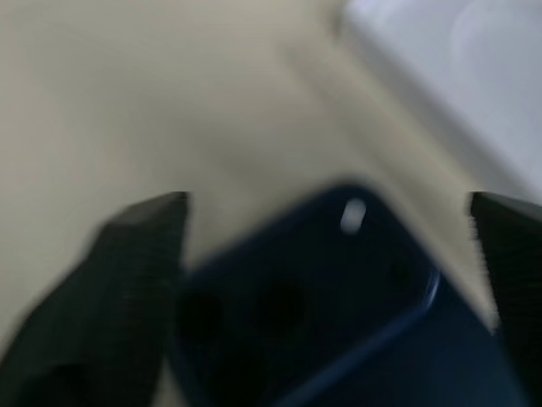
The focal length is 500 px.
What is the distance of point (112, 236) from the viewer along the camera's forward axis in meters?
0.078

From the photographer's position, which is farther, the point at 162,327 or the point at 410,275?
the point at 410,275

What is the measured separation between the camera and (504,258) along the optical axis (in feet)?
0.288

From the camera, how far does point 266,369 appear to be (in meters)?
0.127

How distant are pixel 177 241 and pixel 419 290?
0.068 metres

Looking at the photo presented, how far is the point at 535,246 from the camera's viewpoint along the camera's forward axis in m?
0.078

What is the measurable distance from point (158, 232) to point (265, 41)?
114 millimetres

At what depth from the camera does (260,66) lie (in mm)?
173

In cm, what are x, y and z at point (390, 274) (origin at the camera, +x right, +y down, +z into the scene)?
(3.2, 1.9, 13.5)

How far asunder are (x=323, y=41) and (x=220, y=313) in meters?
0.103

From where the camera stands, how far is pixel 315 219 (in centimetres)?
14.3

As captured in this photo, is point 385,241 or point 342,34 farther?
point 342,34

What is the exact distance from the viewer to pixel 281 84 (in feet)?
0.557

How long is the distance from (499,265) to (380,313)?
4.6 cm

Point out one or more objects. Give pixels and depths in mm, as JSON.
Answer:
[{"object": "phone", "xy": [336, 341], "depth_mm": 129}]

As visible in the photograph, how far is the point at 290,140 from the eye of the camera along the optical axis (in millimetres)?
161

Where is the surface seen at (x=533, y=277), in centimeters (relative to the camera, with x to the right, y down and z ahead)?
(4.1, 1.2, 7.8)

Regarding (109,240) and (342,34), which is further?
(342,34)
